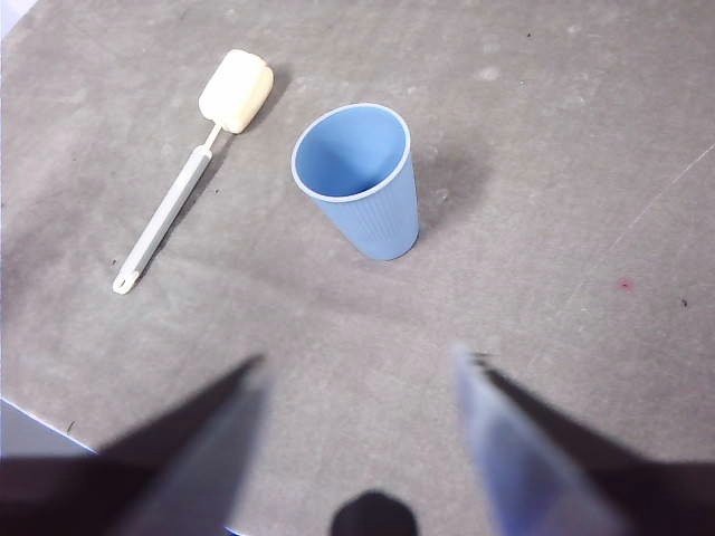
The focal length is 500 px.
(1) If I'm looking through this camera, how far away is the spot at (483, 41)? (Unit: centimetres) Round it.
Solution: 49 centimetres, roughly.
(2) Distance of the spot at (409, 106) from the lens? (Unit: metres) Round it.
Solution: Close to 0.48 metres.
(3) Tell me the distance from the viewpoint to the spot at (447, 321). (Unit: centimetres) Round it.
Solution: Close to 37 centimetres.
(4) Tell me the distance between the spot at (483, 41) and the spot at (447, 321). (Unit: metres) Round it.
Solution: Around 0.29 metres.
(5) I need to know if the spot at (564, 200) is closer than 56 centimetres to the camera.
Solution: yep
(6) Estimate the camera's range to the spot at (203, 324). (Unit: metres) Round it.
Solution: 0.43 metres.
